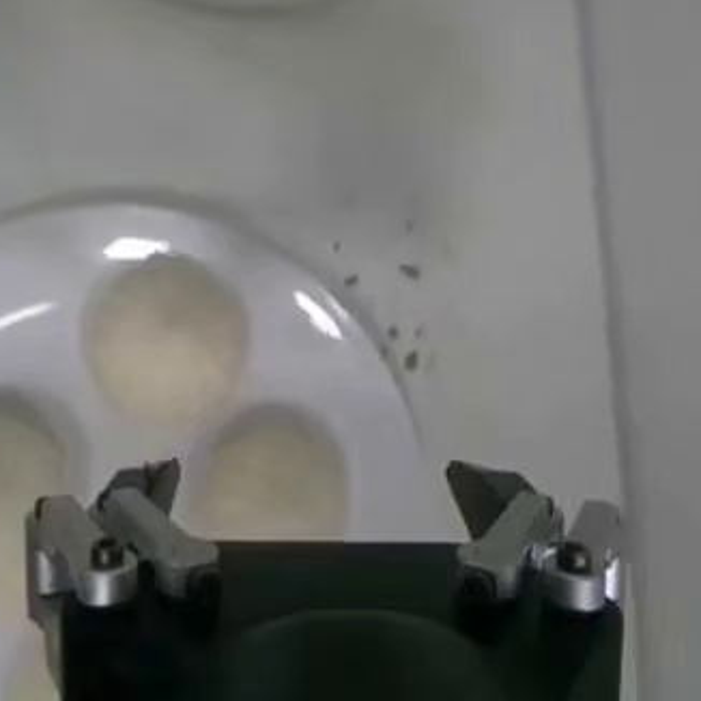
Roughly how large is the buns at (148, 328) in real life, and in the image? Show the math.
True size ≈ 8.7 cm
Edge pixels: (97, 290), (232, 390)
Size in pixels = √((232 − 97)² + (390 − 290)²) = 168 px
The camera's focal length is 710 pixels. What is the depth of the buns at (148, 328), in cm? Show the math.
Distance = focal length × true size ÷ size in pixels = 710 × 8.7 ÷ 168 = 36.8 cm
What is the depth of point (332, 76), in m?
0.43
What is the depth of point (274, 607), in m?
0.14
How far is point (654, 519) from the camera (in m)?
0.44
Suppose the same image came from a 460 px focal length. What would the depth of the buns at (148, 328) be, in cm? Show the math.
Distance = focal length × true size ÷ size in pixels = 460 × 8.7 ÷ 168 = 23.8 cm
